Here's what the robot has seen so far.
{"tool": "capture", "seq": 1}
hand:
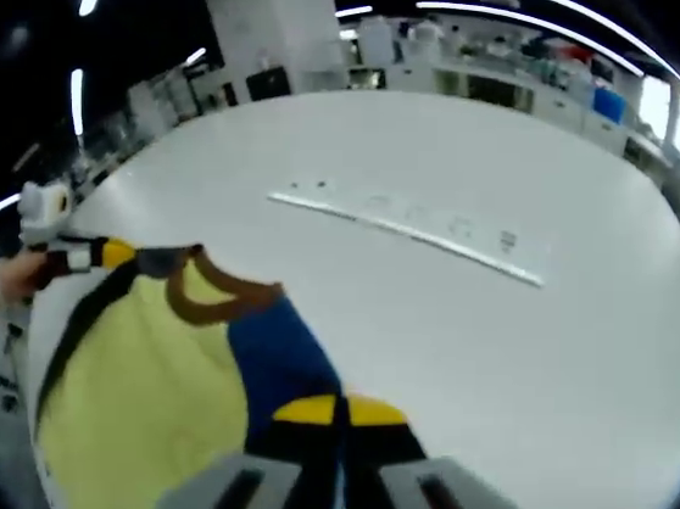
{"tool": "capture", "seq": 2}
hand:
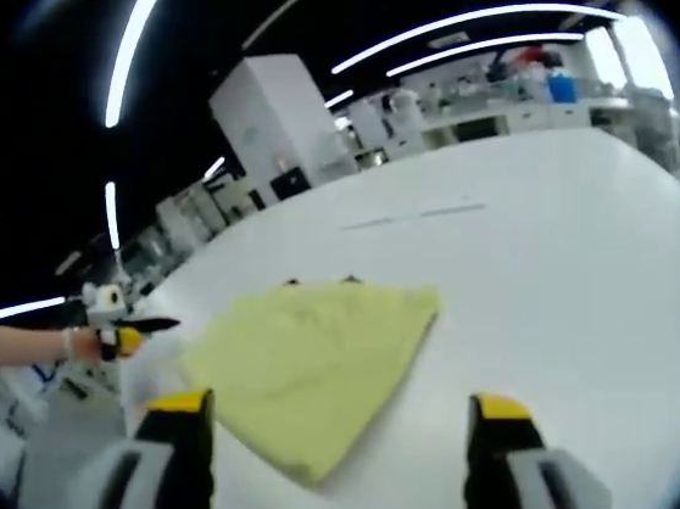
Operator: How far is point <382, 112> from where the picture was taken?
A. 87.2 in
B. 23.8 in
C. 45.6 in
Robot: A
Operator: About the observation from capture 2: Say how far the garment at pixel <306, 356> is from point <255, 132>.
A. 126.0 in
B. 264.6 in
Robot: A
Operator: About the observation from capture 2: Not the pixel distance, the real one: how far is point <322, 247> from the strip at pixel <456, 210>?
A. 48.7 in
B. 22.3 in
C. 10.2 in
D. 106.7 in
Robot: C
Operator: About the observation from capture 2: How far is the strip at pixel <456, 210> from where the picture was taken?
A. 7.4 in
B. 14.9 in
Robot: B
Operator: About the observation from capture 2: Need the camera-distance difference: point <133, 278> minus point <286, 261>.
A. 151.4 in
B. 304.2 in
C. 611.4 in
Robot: A
